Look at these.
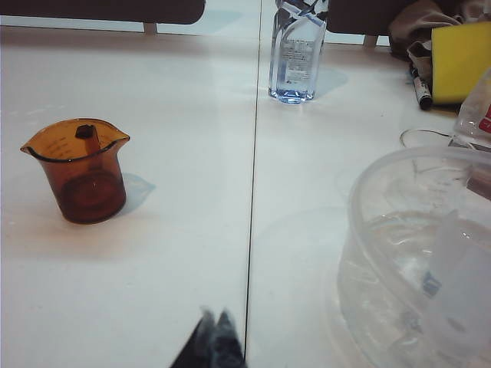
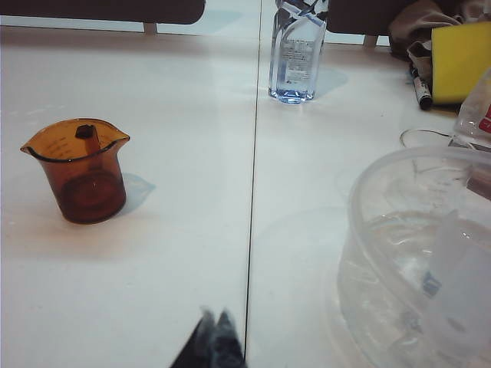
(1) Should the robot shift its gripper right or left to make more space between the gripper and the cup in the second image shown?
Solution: Right
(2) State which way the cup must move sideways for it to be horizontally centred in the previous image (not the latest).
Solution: Right
